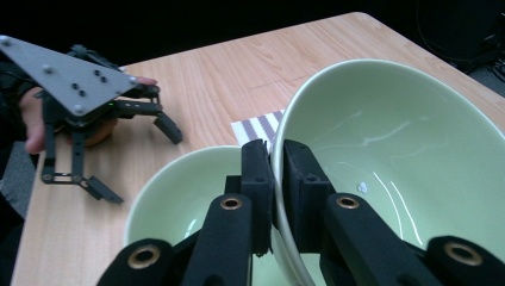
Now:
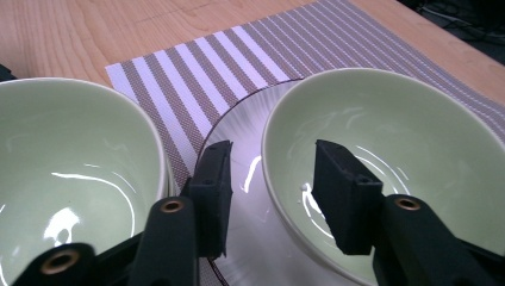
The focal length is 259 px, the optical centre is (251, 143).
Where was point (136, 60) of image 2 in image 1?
[252, 119]
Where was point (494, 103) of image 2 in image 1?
out of view
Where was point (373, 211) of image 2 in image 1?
on the gripper
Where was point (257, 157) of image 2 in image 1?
hidden
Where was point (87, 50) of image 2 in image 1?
[217, 109]
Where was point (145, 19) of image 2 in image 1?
[257, 87]
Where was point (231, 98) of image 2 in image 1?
hidden
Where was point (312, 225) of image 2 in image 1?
hidden
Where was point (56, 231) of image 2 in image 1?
hidden
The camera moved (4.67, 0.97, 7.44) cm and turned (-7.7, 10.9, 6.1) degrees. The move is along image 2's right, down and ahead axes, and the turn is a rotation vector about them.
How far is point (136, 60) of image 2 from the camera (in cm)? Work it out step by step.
In image 1: (252, 119)
Lens distortion: small
Corrected for the turn = (252, 119) rotated by (7.7, -10.9, -6.1) degrees = (197, 85)
Shift in x = 197 - 136 = 61 px
Pixels from centre = 197 - 251 = -54 px
Depth = (focal length * move right - pixels from centre * move ahead) / shift = (259 * 4.67 - (-54) * 7.44) / 61 = (1209.53 - (-401.76)) / 61 = 1611.29 / 61 = 26.4 cm
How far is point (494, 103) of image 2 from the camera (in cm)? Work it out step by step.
In image 1: out of view, so can't triangulate
Estimated depth ~ 24.8 cm
